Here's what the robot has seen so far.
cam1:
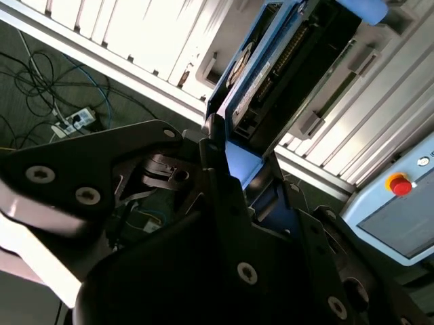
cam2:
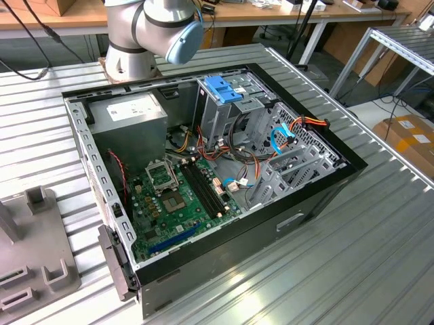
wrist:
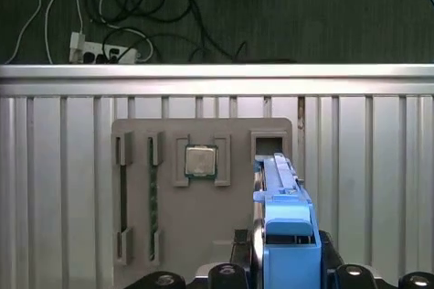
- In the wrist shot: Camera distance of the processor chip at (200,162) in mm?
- 403mm.
